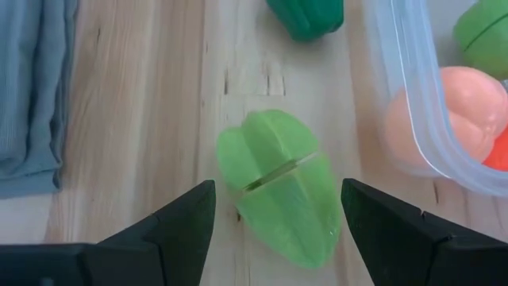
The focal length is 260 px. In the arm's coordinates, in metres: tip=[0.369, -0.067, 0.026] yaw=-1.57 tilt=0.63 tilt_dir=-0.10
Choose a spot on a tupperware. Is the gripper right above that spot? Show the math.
Tupperware: at (413, 47)
Spot straight below the gripper: (279, 188)
Offset right in the image ≈ 0.049 m
Offset up in the image ≈ 0.051 m
Image right, in the arm's axes = (cos(yaw), sin(yaw)) = (cos(-1.57), sin(-1.57)) = (0.001, -1.000)
Image up, in the arm's axes = (-sin(yaw), cos(yaw)) = (1.000, 0.001)
Move = offset right × image right + offset up × image up = 0.049 × (0.001, -1.000) + 0.051 × (1.000, 0.001) = (0.051, -0.049) m
New position = tip + move = (0.369, -0.067) + (0.051, -0.049) = (0.420, -0.116) m
Distance to move = √(0.051² + (-0.049)²) = 0.071 m
Lined up (within 0.02 m)? 0.071 ≥ 0.02, so no
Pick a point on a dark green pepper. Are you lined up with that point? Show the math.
Dark green pepper: at (311, 18)
Spot straight below the gripper: (279, 188)
Offset right in the image ≈ 0.023 m
Offset up in the image ≈ 0.098 m
Image right, in the arm's axes = (cos(yaw), sin(yaw)) = (cos(-1.57), sin(-1.57)) = (0.001, -1.000)
Image up, in the arm's axes = (-sin(yaw), cos(yaw)) = (1.000, 0.001)
Move = offset right × image right + offset up × image up = 0.023 × (0.001, -1.000) + 0.098 × (1.000, 0.001) = (0.098, -0.023) m
New position = tip + move = (0.369, -0.067) + (0.098, -0.023) = (0.467, -0.090) m
Distance to move = √(0.098² + (-0.023)²) = 0.101 m
Lined up (within 0.02 m)? 0.101 ≥ 0.02, so no
